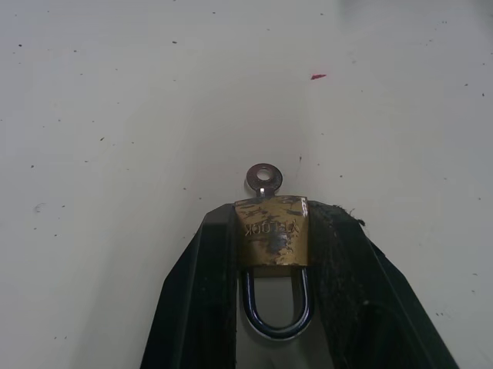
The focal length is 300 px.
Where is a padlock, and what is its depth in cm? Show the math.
Location: (273, 222)
Edges: (267, 164), (281, 340)
Apparent size = √((281 − 267)² + (340 − 164)²) = 177 px
Actual size ≈ 5.6 cm
Depth = focal length × actual size / apparent size = 300 × 5.6 / 177 = 9.5 cm
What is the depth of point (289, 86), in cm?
13.1
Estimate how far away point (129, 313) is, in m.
0.09
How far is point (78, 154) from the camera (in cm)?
12.1
